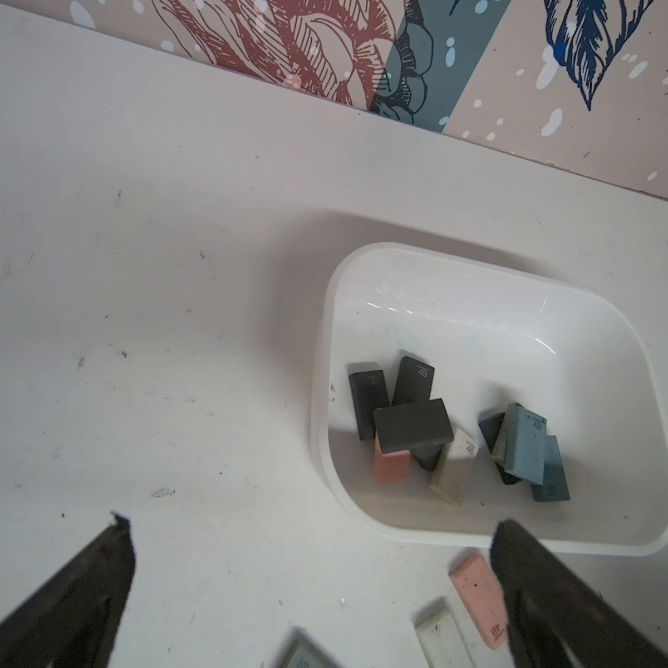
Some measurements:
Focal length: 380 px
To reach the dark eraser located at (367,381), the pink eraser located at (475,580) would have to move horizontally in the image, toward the left.
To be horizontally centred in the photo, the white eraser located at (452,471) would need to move left.
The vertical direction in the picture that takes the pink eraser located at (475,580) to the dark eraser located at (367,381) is up.
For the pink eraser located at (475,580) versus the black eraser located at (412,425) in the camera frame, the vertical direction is down.
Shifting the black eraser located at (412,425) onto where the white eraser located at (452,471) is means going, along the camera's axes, 0.035 m to the right, 0.036 m down and 0.026 m forward.
